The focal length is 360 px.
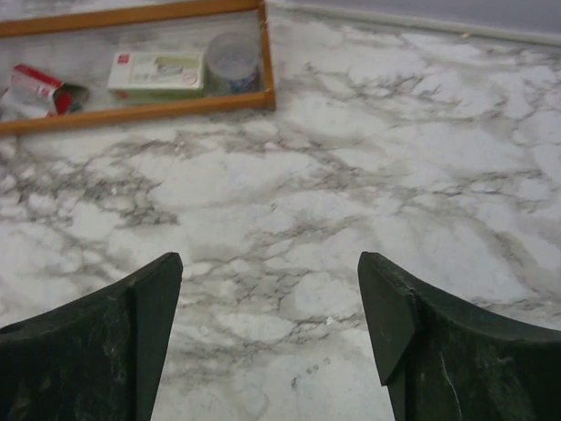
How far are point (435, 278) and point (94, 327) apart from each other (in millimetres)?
342

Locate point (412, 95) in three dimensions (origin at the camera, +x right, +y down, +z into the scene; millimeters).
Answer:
(164, -143, 441)

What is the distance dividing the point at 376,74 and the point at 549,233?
0.270 meters

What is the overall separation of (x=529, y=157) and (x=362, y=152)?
0.626 feet

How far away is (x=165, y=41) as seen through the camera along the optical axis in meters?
0.490

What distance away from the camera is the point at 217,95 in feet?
1.404

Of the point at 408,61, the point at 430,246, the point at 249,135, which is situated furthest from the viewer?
the point at 408,61

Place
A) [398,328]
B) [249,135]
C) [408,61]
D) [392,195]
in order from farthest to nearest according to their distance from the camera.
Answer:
[408,61] > [249,135] > [392,195] > [398,328]

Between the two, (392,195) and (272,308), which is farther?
(392,195)

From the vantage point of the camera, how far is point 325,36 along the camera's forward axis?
484 millimetres

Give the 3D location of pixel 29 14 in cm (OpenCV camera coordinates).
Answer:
(-36.8, -28.8, 52.9)

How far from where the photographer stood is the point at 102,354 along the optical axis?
82 millimetres

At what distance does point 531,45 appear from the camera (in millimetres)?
464

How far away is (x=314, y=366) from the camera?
33.1cm

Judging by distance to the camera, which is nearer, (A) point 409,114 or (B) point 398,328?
(B) point 398,328

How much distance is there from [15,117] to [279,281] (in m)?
0.397

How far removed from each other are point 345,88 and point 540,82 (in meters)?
0.245

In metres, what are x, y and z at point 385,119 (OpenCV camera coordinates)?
(0.126, -0.109, 0.429)

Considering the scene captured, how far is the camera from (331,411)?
316 mm

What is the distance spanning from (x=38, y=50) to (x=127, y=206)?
288 millimetres

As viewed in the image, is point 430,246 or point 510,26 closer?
point 430,246

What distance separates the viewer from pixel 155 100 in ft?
1.418

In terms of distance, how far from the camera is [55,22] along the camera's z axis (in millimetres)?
491
